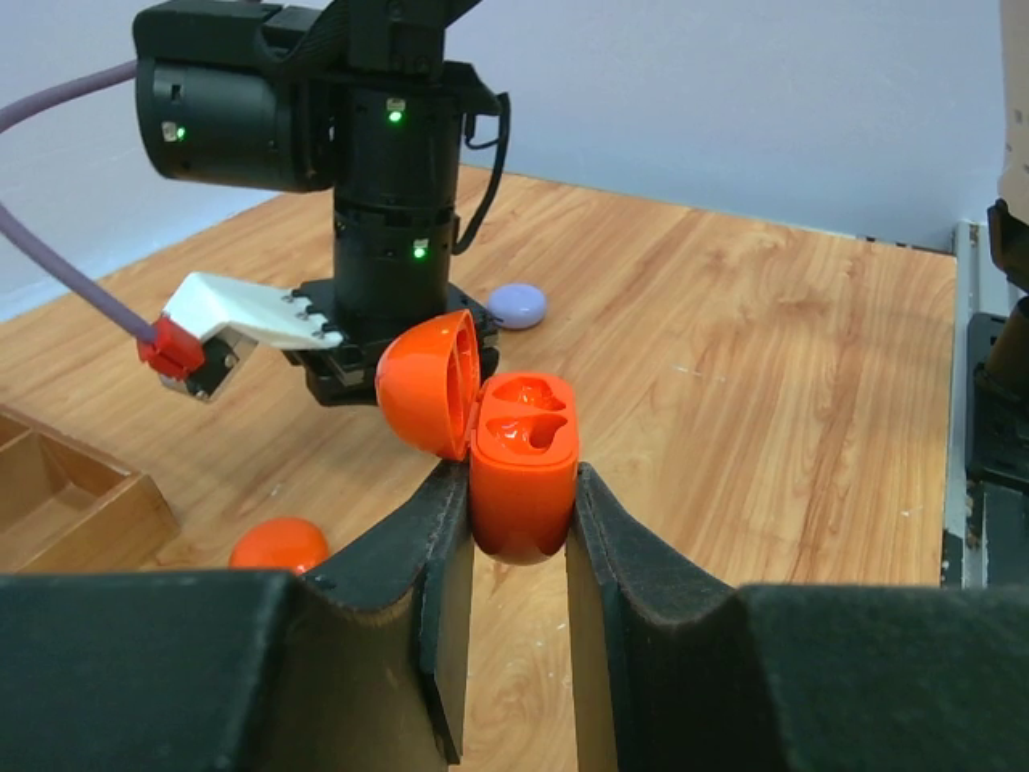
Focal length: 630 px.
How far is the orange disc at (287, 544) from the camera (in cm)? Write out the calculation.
Real span ≈ 4.5 cm
Edges: (240, 540), (328, 548)
Span in the image = √((328 - 240)² + (548 - 540)²) = 88 px
Distance = focal length × real span / span in the image = 630 × 4.5 / 88 = 32.2 cm
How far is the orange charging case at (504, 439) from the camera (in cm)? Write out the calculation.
Real span ≈ 4.9 cm
Edges: (419, 325), (568, 525)
Span in the image = √((568 - 419)² + (525 - 325)²) = 249 px
Distance = focal length × real span / span in the image = 630 × 4.9 / 249 = 12.4 cm
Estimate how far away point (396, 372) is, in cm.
11.5
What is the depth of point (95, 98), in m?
0.568
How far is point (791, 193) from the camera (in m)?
0.722
